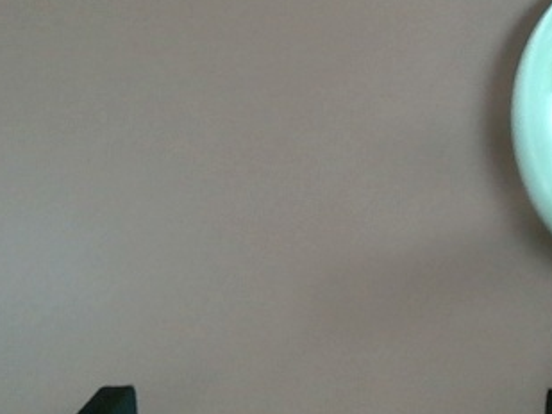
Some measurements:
In this image, the depth of pixel column 90, row 393 is roughly 39.6 centimeters.
The z-distance from the camera to pixel column 284, row 247 is 39.5 centimeters.
From the viewpoint of this photo, pixel column 551, row 200 is 37.1 centimeters away.
Measured in 3D, the distance from pixel column 347, row 359 to pixel column 502, row 140 is 15.5 centimeters.
Pixel column 347, row 359 appears at a camera distance of 39.3 centimeters.
In camera coordinates, pixel column 233, row 398 has a depth of 39.5 centimeters.
The straight-line distance between pixel column 233, row 398 and pixel column 322, row 66 is 19.2 centimeters.
The distance from the camera to pixel column 502, row 140 comes out to 39.3 centimeters.
